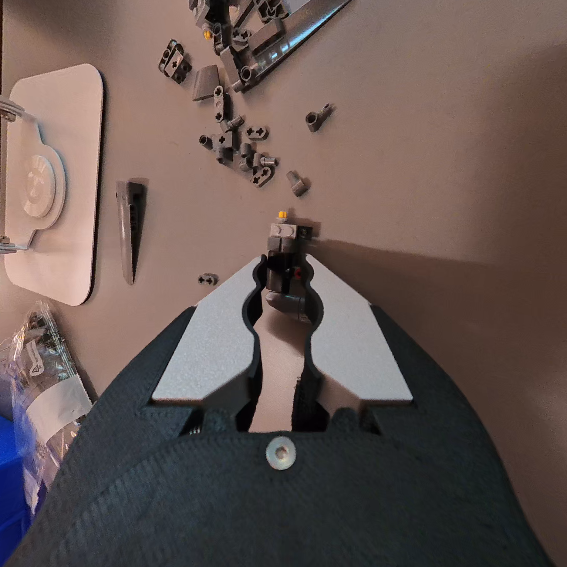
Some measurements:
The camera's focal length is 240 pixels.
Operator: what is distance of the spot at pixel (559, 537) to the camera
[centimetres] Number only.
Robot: 11.3
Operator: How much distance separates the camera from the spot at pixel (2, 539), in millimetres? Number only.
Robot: 244
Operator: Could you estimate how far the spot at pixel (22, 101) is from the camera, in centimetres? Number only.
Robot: 26.5
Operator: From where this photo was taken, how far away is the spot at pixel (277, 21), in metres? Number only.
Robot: 0.145
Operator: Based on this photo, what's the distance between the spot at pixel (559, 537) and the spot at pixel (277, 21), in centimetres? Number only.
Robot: 30.3
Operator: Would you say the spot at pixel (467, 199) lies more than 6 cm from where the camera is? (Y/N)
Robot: Y
